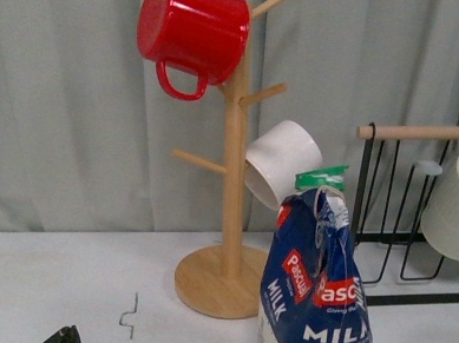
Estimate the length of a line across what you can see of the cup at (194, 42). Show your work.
True size ≈ 8.8 cm
Endpoints: (138, 24), (241, 57)
Size in the image = √((241 - 138)² + (57 - 24)²) = 108 px
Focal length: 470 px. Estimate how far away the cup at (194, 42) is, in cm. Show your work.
Distance from the camera = focal length · true size / size in the image = 470 · 8.8 / 108 = 38.3 cm
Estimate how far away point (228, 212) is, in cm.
48.1
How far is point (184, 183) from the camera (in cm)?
57.5
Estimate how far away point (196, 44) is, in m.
0.362
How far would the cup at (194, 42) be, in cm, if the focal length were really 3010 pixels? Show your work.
Distance from the camera = focal length · true size / size in the image = 3010 · 8.8 / 108 = 245.3 cm
